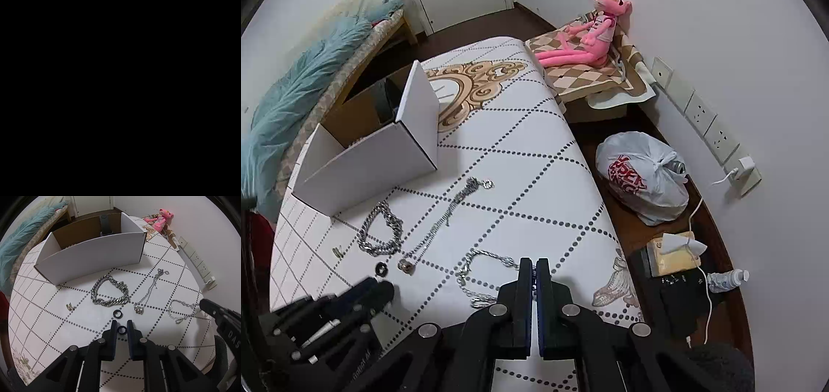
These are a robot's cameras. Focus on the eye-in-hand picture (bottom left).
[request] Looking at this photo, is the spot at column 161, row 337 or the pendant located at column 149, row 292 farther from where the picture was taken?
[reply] the pendant located at column 149, row 292
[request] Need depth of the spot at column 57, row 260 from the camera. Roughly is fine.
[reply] 103 mm
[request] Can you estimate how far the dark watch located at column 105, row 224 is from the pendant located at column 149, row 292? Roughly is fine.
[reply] 160 mm
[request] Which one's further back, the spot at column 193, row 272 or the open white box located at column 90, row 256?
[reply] the spot at column 193, row 272
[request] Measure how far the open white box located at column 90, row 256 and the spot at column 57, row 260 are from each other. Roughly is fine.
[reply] 52 mm
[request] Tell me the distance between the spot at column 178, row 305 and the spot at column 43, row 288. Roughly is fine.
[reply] 276 mm
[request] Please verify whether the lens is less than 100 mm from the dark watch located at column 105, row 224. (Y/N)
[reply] N
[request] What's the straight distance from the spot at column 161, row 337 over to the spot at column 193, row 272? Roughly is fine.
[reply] 669 mm
